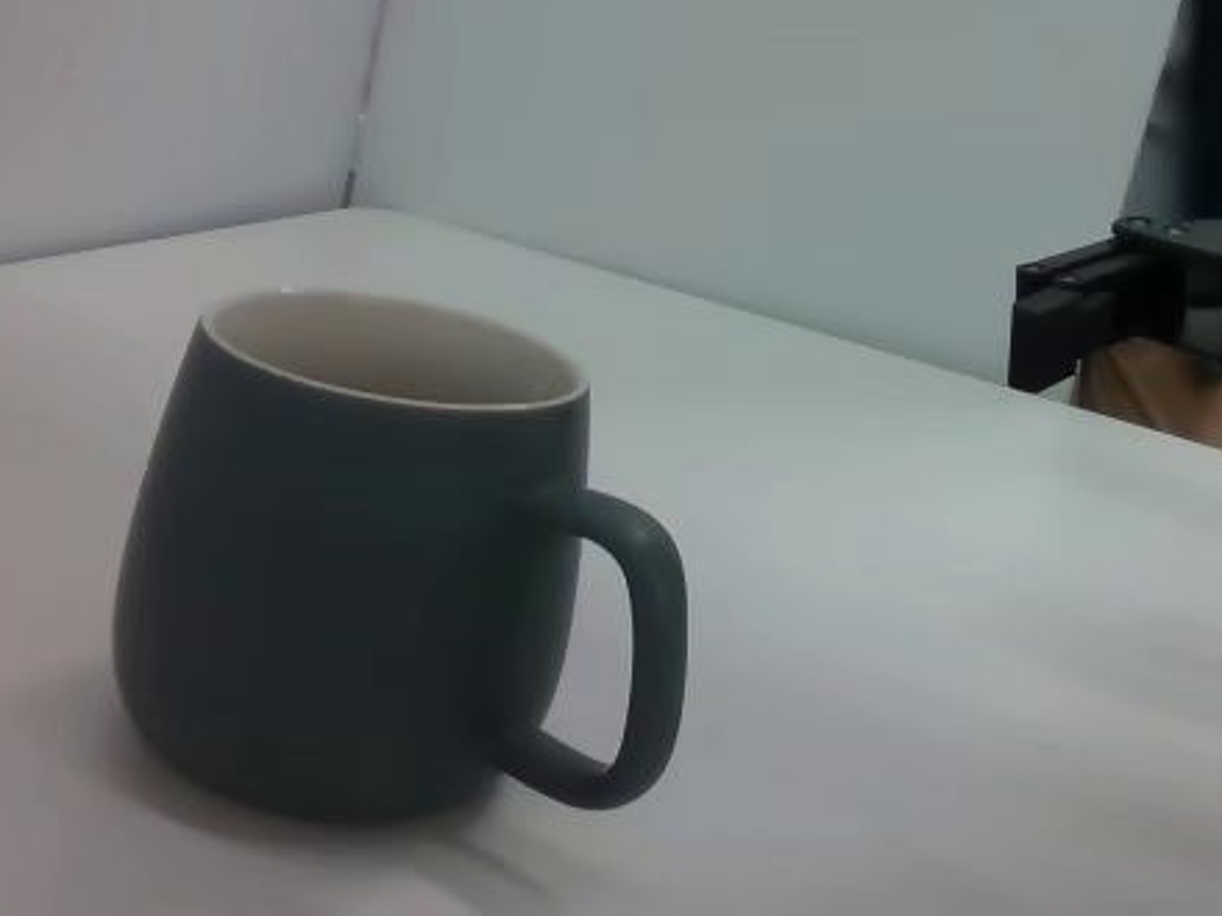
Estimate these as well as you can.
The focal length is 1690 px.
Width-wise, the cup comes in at 4.4 inches.
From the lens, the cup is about 12.4 inches away.
